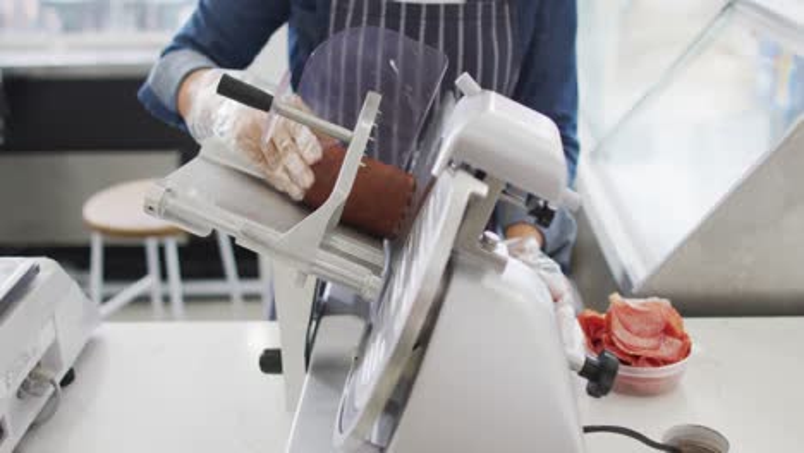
Give an estimate of the distance between the disposable glove at (255, 132) and the black handle grip at (244, 93). (Unit: meters) Answer in JSON.
Answer:
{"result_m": 0.11}
Less than 2 metres from the camera: is that where the rolled meat end is? Answer in JSON.
Answer:
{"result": true}
how far away is the wooden stool at (152, 232) from the rolled meat end at (366, 194)
(Unit: meters) Answer in JSON.
Answer:
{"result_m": 2.02}
